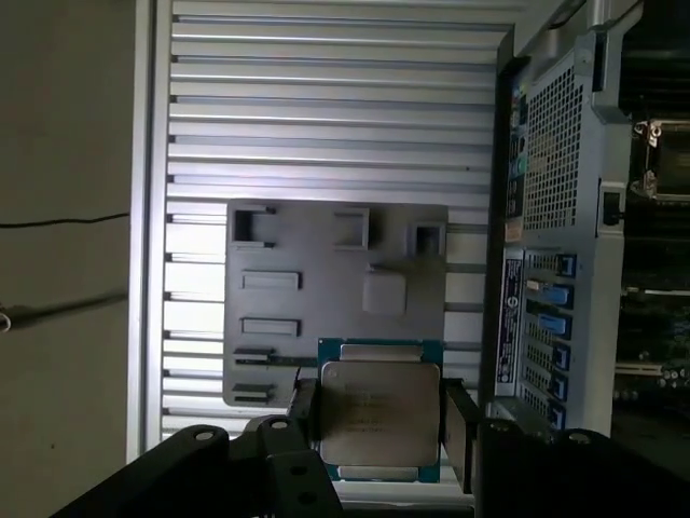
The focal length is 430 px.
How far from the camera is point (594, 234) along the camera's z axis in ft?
0.830

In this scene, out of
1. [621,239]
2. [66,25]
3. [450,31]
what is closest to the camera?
[621,239]

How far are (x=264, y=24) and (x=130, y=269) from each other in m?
0.280

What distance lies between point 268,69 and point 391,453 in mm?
386

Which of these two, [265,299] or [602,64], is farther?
[265,299]

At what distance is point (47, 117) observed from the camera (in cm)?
125.0

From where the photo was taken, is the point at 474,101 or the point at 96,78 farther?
the point at 96,78

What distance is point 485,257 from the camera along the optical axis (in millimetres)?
423

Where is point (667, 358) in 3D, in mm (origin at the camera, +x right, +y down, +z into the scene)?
(308, 90, 403)

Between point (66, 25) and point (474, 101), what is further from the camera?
point (66, 25)

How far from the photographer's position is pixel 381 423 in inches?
6.07

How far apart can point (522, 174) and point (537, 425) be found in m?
0.208

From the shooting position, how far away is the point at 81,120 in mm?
1249

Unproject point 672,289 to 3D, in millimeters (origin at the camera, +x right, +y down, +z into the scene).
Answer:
(257, 20, 332)

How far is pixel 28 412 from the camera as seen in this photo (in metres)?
1.312

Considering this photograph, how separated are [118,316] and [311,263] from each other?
43.06 inches

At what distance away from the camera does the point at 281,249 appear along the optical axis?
0.421 metres

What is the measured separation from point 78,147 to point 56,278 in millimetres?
400

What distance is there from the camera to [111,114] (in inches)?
49.10

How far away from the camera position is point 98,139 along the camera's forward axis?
4.100ft

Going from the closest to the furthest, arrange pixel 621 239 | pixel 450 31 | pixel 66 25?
pixel 621 239 → pixel 450 31 → pixel 66 25

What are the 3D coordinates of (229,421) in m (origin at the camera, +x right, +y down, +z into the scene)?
(-0.121, 0.162, 0.438)

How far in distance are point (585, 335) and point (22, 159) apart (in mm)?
1532
